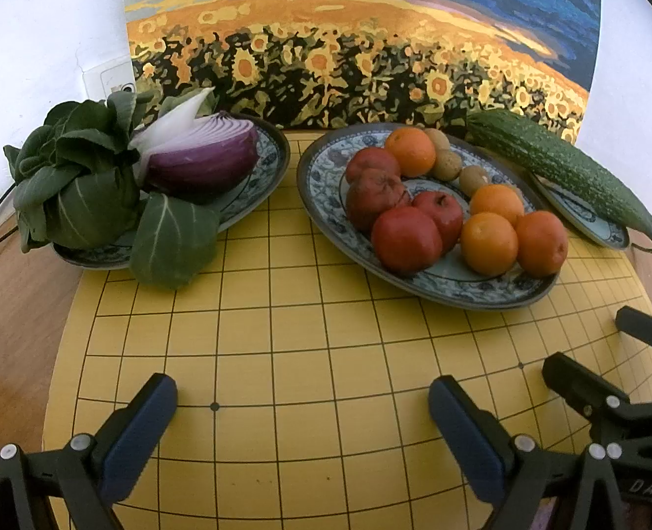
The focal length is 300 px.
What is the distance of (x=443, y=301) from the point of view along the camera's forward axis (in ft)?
0.392

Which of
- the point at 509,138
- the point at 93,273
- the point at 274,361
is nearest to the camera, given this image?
the point at 274,361

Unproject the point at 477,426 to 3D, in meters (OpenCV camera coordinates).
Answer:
(0.045, 0.045, 0.070)

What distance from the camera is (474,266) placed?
13.7cm

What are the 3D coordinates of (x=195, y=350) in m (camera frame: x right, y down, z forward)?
(-0.056, 0.036, 0.117)

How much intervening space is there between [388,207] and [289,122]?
169 mm

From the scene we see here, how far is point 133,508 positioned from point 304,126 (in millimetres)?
295

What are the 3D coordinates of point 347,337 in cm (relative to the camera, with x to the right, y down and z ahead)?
(1.0, 3.1, 12.7)

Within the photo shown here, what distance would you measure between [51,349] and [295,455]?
14.0 centimetres

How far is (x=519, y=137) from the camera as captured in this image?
7.61 inches

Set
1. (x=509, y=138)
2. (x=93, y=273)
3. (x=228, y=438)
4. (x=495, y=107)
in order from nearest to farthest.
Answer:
1. (x=228, y=438)
2. (x=93, y=273)
3. (x=509, y=138)
4. (x=495, y=107)

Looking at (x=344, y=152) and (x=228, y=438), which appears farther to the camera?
(x=344, y=152)

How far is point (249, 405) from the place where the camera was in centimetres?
10.5

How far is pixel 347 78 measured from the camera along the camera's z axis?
0.749 ft

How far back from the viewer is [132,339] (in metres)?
0.117

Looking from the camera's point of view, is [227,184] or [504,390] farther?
[227,184]

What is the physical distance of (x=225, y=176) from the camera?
0.456ft

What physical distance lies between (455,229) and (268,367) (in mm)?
107

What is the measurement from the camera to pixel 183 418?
0.320 ft

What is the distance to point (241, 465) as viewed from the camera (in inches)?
3.50

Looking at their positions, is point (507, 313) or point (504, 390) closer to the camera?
point (504, 390)

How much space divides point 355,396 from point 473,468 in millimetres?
57

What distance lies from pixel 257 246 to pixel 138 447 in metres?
0.115
